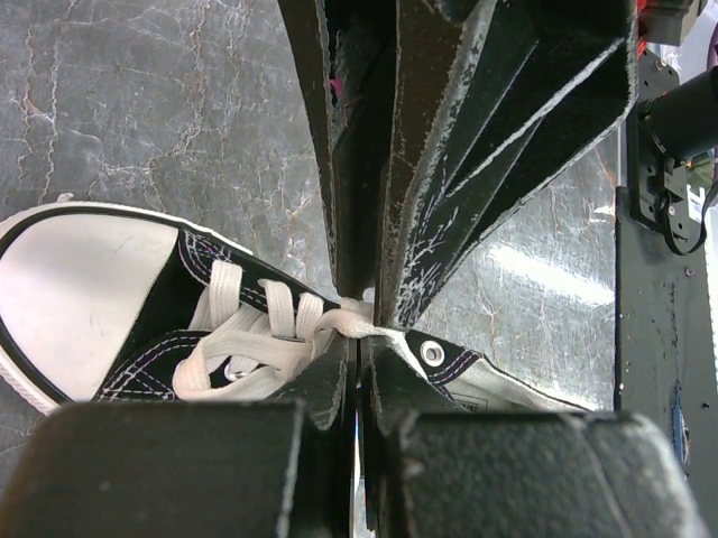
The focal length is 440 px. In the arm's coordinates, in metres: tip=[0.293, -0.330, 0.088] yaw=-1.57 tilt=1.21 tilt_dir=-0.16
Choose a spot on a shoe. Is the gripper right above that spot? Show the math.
Shoe: at (128, 303)
Spot straight below the gripper: (360, 325)
Error right in the image ≈ -0.074 m
Error up in the image ≈ 0.007 m
Image right, in the arm's axes = (cos(yaw), sin(yaw)) = (cos(-1.57), sin(-1.57)) = (0.001, -1.000)
Image up, in the arm's axes = (-sin(yaw), cos(yaw)) = (1.000, 0.001)
Move = error right × image right + error up × image up = -0.074 × (0.001, -1.000) + 0.007 × (1.000, 0.001) = (0.007, 0.074) m
Target = tip + move = (0.293, -0.330) + (0.007, 0.074) = (0.300, -0.256) m
Distance to move = √(0.007² + 0.074²) = 0.074 m
Lined up (within 0.02 m)? 0.074 ≥ 0.02, so no
